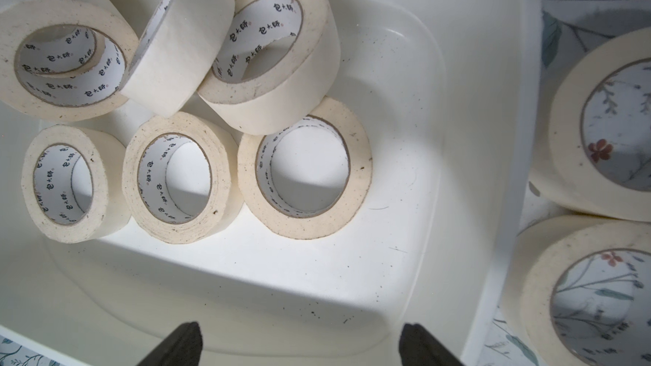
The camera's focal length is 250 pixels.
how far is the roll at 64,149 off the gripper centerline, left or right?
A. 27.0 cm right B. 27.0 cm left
B. 27.0 cm left
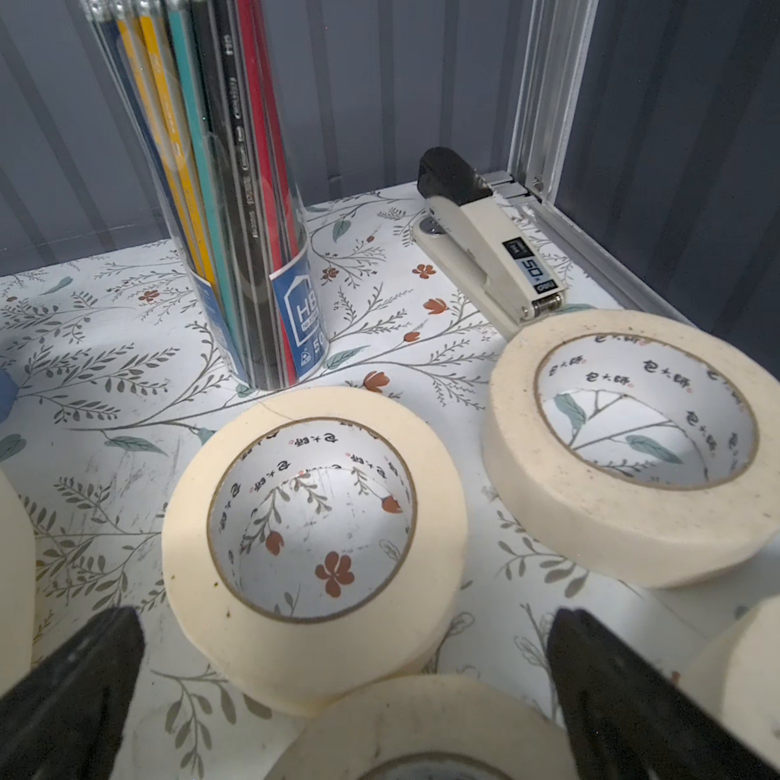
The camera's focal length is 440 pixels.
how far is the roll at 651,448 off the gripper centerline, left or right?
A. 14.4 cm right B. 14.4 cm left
A. 14.4 cm right
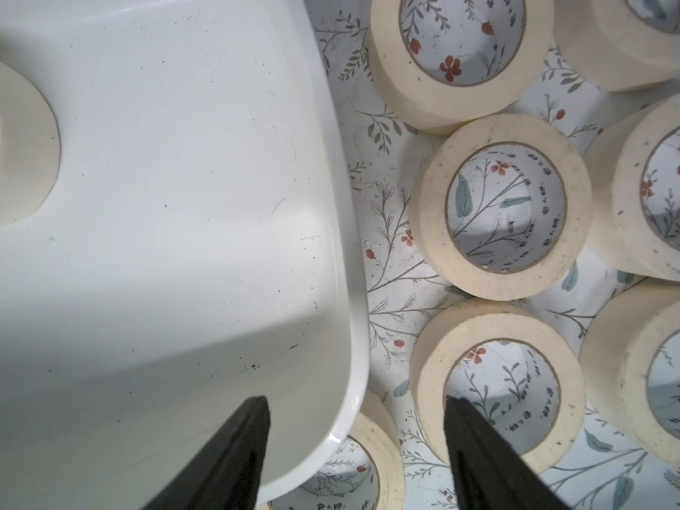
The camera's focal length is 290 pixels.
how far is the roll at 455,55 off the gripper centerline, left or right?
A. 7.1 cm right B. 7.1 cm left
A. 7.1 cm right
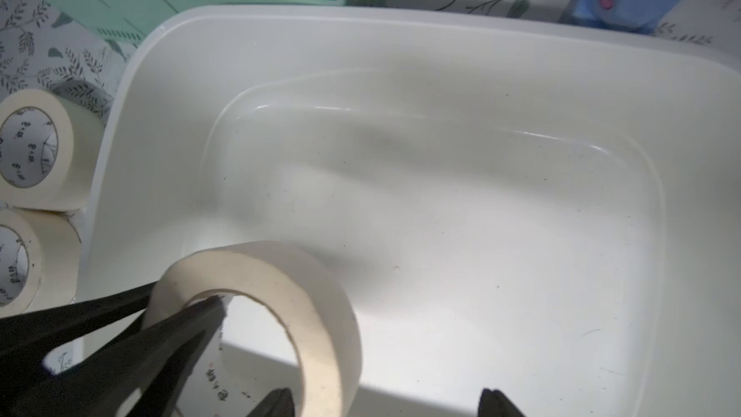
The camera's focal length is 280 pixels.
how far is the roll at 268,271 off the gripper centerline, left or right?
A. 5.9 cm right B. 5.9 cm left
B. 5.9 cm left
